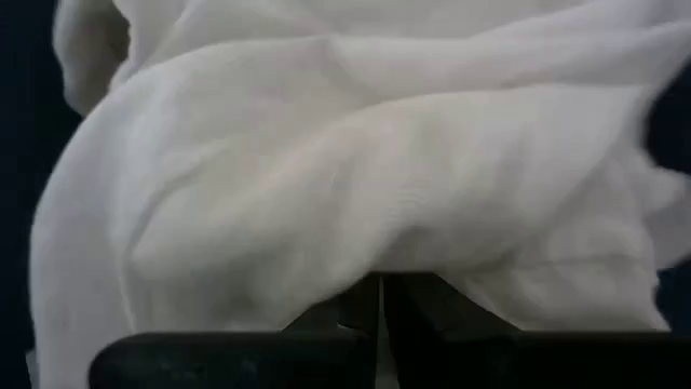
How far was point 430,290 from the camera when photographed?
73 millimetres

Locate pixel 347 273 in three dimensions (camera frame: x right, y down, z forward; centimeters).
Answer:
(0.0, 1.7, 8.0)

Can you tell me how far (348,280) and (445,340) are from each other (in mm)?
28

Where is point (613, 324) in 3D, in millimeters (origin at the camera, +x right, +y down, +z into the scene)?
(75, 36, 98)

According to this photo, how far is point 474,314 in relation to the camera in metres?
0.063

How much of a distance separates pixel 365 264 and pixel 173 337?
0.170ft

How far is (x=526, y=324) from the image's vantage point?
9.6cm

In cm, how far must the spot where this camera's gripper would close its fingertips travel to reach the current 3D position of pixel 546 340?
7.6

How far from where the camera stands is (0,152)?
0.374 ft

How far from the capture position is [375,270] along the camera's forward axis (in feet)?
0.271

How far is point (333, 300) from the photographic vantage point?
68 mm

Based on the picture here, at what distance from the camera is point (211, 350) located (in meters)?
0.034

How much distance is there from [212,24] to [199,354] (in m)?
0.096

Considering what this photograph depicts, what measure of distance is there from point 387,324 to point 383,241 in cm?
2.5

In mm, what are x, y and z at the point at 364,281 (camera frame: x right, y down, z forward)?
(3, 18, 77)

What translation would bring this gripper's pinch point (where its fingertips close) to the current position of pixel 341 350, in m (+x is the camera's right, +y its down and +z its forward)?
(-0.011, -0.004, -0.075)

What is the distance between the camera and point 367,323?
6.1cm

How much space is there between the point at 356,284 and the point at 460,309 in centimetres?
2.2

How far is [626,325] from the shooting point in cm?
9.8
